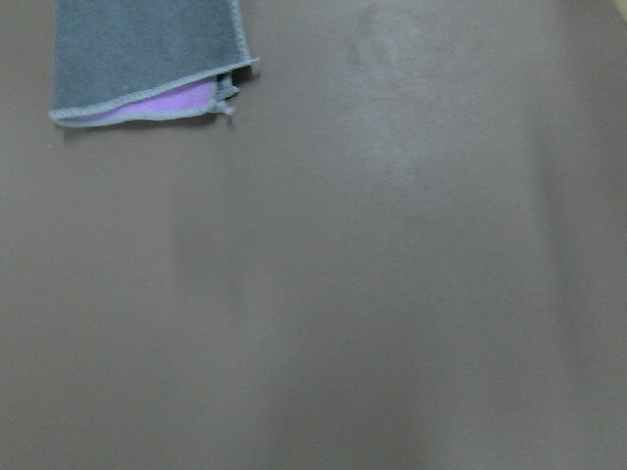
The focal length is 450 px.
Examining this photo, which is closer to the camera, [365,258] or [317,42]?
[365,258]

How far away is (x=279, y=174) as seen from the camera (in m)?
0.278

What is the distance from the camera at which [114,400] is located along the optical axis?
0.269 metres

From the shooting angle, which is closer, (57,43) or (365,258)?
(365,258)

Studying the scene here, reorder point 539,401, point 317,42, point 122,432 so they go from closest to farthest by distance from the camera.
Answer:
point 539,401
point 122,432
point 317,42

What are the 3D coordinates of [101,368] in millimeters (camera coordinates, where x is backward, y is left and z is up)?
(-273, 129, -82)

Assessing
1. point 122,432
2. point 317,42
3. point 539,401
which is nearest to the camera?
point 539,401

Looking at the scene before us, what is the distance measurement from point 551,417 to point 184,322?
0.210 m

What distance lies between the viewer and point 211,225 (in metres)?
0.278

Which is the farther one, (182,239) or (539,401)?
(182,239)

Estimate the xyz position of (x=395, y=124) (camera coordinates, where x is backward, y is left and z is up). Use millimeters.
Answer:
(-275, -49, 66)

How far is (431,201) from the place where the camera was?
265 mm

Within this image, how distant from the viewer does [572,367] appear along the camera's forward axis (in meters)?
0.241

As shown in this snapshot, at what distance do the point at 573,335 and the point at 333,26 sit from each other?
0.761 feet

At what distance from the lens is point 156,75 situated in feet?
0.964

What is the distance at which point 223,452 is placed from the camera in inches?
10.09

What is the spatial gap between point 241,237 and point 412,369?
12.5 cm

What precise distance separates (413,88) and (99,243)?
21.9 centimetres

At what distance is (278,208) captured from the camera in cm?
27.5

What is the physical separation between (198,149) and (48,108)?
0.371 ft

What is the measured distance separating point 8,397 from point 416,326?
25.2 cm

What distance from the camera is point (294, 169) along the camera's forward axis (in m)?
0.278

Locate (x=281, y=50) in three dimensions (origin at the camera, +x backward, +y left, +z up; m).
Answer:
(-0.293, 0.021, 0.118)
